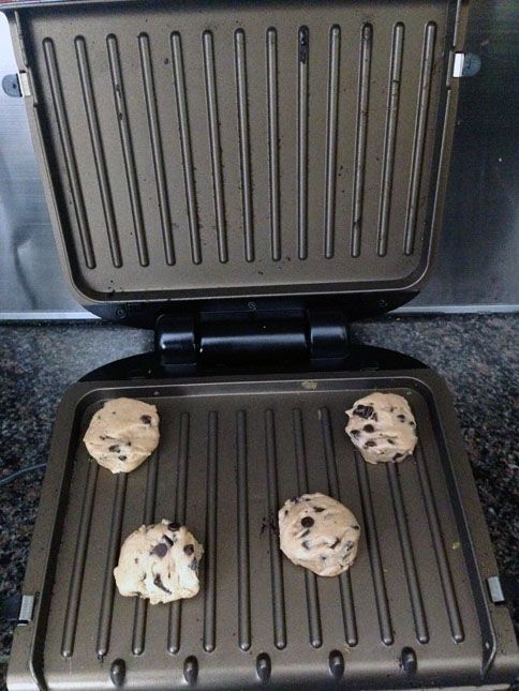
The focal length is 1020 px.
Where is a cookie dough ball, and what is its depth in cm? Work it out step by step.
Location: (159, 564)
Endpoints: (115, 579), (203, 549)
Span in pixels = sqrt((203 - 115)^2 + (579 - 549)^2) = 93 px
True span ≈ 6.0 cm
Distance = focal length * true span / span in pixels = 1020 * 6.0 / 93 = 65.8 cm
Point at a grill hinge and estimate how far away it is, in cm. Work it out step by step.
Location: (252, 336)
Endpoints: (156, 339), (346, 334)
Span in pixels = sqrt((346 - 156)^2 + (339 - 334)^2) = 190 px
True span ≈ 14.6 cm
Distance = focal length * true span / span in pixels = 1020 * 14.6 / 190 = 78.4 cm
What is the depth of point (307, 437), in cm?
74.7
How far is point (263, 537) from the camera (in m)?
0.690
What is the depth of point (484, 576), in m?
0.656
